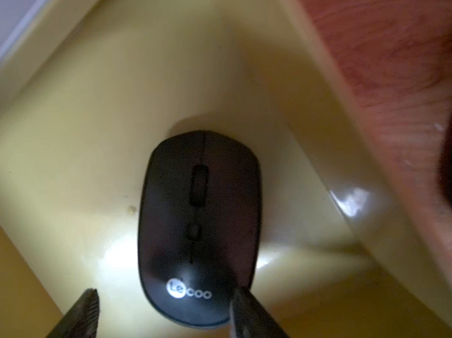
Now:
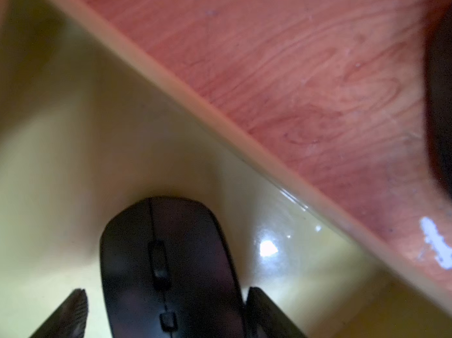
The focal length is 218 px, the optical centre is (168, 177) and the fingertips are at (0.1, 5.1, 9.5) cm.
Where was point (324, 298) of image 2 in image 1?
[311, 276]
